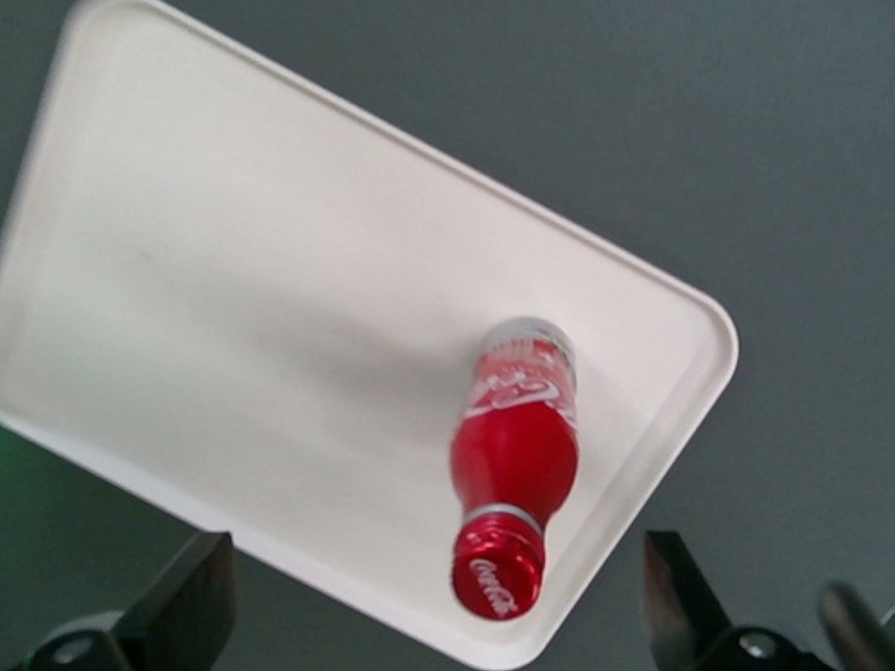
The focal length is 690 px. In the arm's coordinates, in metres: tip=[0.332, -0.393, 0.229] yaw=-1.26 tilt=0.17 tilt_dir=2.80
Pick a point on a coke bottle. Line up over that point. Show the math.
Coke bottle: at (515, 440)
Where the gripper would land: (498, 301)
Error right in the image: about 0.015 m
Error up in the image: about -0.016 m
Image right, in the arm's axes = (cos(yaw), sin(yaw)) = (cos(-1.26), sin(-1.26)) = (0.306, -0.952)
Image up, in the arm's axes = (-sin(yaw), cos(yaw)) = (0.952, 0.306)
Move = error right * image right + error up * image up = 0.015 * (0.306, -0.952) + (-0.016) * (0.952, 0.306) = (-0.011, -0.019) m
New position = tip + move = (0.332, -0.393) + (-0.011, -0.019) = (0.321, -0.412) m
Distance to move = sqrt((-0.011)^2 + (-0.019)^2) = 0.022 m
Already lined up (within 0.02 m)? 0.022 >= 0.02, so no
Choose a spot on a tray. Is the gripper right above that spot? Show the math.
Tray: at (248, 286)
Where the gripper would land: (498, 301)
Error right in the image: about -0.134 m
Error up in the image: about 0.007 m
Image right, in the arm's axes = (cos(yaw), sin(yaw)) = (cos(-1.26), sin(-1.26)) = (0.306, -0.952)
Image up, in the arm's axes = (-sin(yaw), cos(yaw)) = (0.952, 0.306)
Move = error right * image right + error up * image up = -0.134 * (0.306, -0.952) + 0.007 * (0.952, 0.306) = (-0.034, 0.130) m
New position = tip + move = (0.332, -0.393) + (-0.034, 0.130) = (0.298, -0.263) m
Distance to move = sqrt((-0.034)^2 + 0.130^2) = 0.134 m
Lined up (within 0.02 m)? 0.134 >= 0.02, so no
